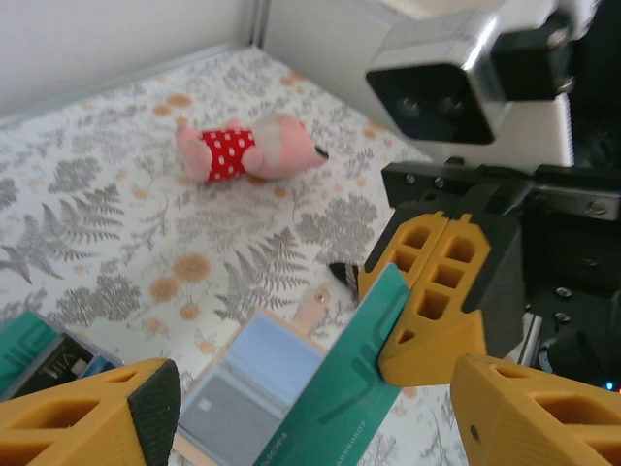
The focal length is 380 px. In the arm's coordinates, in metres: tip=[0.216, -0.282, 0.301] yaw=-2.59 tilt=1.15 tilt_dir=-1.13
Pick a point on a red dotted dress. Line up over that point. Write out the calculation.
Red dotted dress: pixel (227, 145)
Spot straight below the gripper: (292, 407)
Offset right in the picture: about -0.056 m
Offset up in the picture: about 0.370 m
Picture right, in the arm's axes = (cos(yaw), sin(yaw)) = (cos(-2.59), sin(-2.59)) = (-0.852, -0.524)
Picture up, in the arm's axes = (-sin(yaw), cos(yaw)) = (0.524, -0.852)
Move = offset right * picture right + offset up * picture up = -0.056 * (-0.852, -0.524) + 0.370 * (0.524, -0.852) = (0.242, -0.286) m
New position = tip + move = (0.216, -0.282) + (0.242, -0.286) = (0.458, -0.568) m
Length of the move = sqrt(0.242^2 + (-0.286)^2) = 0.375 m
Lined up before moving (within 0.02 m)? 0.375 >= 0.02, so no
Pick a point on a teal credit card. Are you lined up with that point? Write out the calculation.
Teal credit card: pixel (333, 421)
Spot straight below the gripper: (292, 407)
Offset right in the picture: about 0.017 m
Offset up in the picture: about 0.000 m
Picture right, in the arm's axes = (cos(yaw), sin(yaw)) = (cos(-2.59), sin(-2.59)) = (-0.852, -0.524)
Picture up, in the arm's axes = (-sin(yaw), cos(yaw)) = (0.524, -0.852)
Move = offset right * picture right + offset up * picture up = 0.017 * (-0.852, -0.524) + 0.000 * (0.524, -0.852) = (-0.014, -0.009) m
New position = tip + move = (0.216, -0.282) + (-0.014, -0.009) = (0.202, -0.291) m
Length of the move = sqrt((-0.014)^2 + (-0.009)^2) = 0.017 m
Lined up (within 0.02 m)? 0.017 < 0.02, so yes
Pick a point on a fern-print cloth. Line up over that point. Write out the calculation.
Fern-print cloth: pixel (151, 261)
Spot straight below the gripper: (292, 407)
Offset right in the picture: about -0.117 m
Offset up in the picture: about 0.221 m
Picture right, in the arm's axes = (cos(yaw), sin(yaw)) = (cos(-2.59), sin(-2.59)) = (-0.852, -0.524)
Picture up, in the arm's axes = (-sin(yaw), cos(yaw)) = (0.524, -0.852)
Move = offset right * picture right + offset up * picture up = -0.117 * (-0.852, -0.524) + 0.221 * (0.524, -0.852) = (0.215, -0.127) m
New position = tip + move = (0.216, -0.282) + (0.215, -0.127) = (0.431, -0.409) m
Length of the move = sqrt(0.215^2 + (-0.127)^2) = 0.250 m
Lined up before moving (within 0.02 m)? 0.250 >= 0.02, so no
